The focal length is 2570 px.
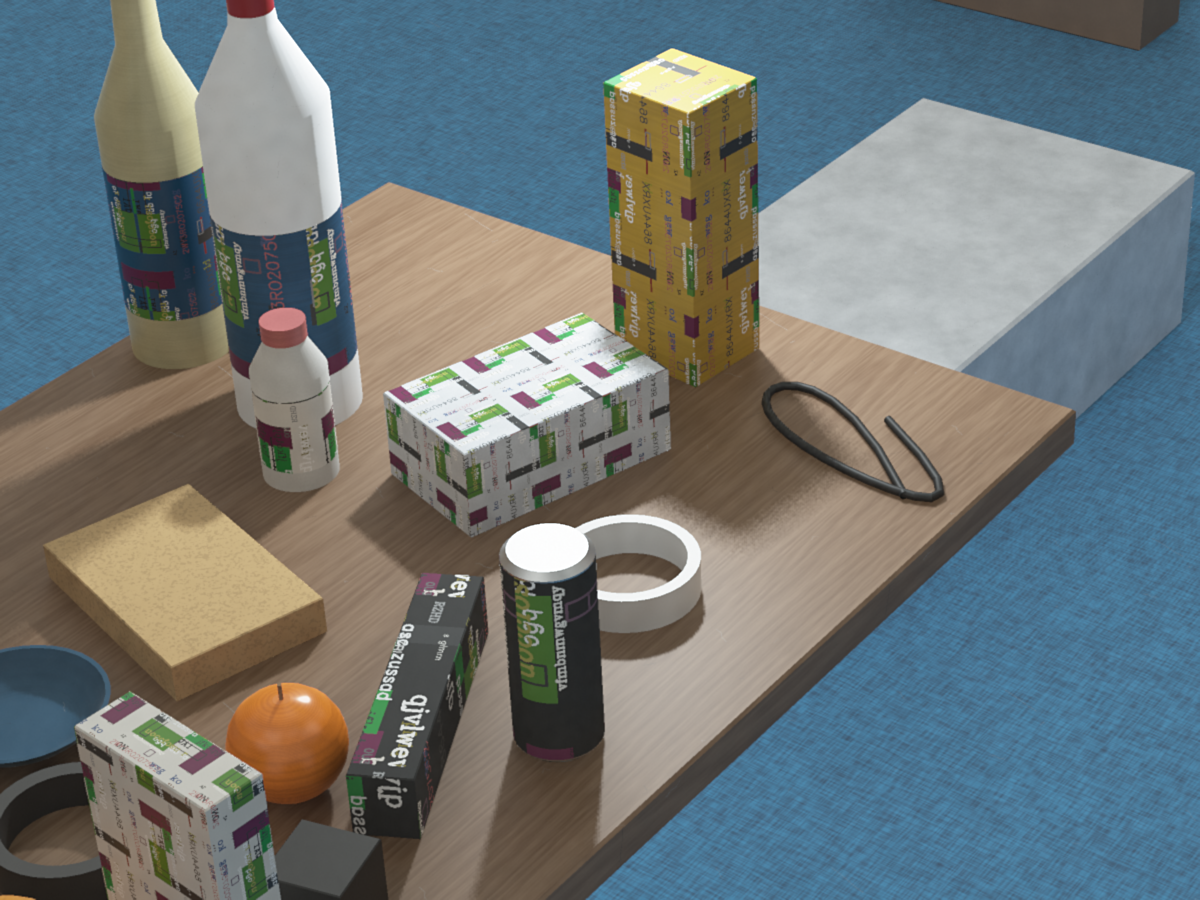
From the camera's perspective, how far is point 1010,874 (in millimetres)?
2399

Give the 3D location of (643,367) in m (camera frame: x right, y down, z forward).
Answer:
(0.029, -0.054, 1.695)

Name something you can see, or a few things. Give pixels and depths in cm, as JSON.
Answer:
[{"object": "can", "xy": [553, 642], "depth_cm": 141.1}]

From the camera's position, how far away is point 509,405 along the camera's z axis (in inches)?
65.45

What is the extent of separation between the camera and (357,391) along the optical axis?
1785 millimetres

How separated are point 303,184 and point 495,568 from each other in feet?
0.924

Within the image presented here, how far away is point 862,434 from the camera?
67.99 inches

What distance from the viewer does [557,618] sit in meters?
1.402

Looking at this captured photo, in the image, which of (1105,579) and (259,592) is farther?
(1105,579)

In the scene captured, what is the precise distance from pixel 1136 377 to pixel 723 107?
153.2cm

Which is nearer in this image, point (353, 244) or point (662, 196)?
point (662, 196)

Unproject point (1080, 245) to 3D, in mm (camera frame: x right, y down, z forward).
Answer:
(552, -235, 2954)

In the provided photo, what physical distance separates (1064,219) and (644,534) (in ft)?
4.970

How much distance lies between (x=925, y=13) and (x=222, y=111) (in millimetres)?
2561

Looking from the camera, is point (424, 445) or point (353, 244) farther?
point (353, 244)

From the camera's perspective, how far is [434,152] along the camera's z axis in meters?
3.709

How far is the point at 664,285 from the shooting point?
176.9cm

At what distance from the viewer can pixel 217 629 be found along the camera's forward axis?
1.537 m
